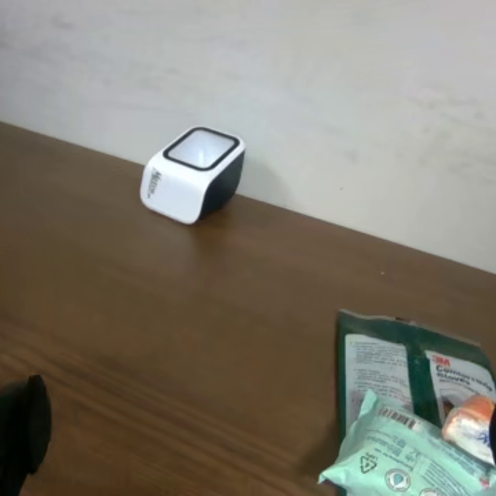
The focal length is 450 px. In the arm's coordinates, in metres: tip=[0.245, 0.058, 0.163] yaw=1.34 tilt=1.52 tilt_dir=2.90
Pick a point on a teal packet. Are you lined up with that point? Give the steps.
Teal packet: at (397, 459)
Going straight down, the gripper lands: below the image
Offset right in the image ≈ 0.101 m
Offset up in the image ≈ 0.099 m
Image right, in the arm's axes = (cos(yaw), sin(yaw)) = (cos(1.34), sin(1.34)) = (0.229, 0.973)
Image up, in the arm's axes = (-sin(yaw), cos(yaw)) = (-0.973, 0.229)
Move = offset right · image right + offset up · image up = 0.101 · (0.229, 0.973) + 0.099 · (-0.973, 0.229) = (-0.073, 0.121) m
Goal = tip + move = (0.245, 0.058) + (-0.073, 0.121) = (0.172, 0.179) m
Length of the move = √((-0.073)² + 0.121²) = 0.141 m
Lined up (within 0.02 m)? 0.141 ≥ 0.02, so no
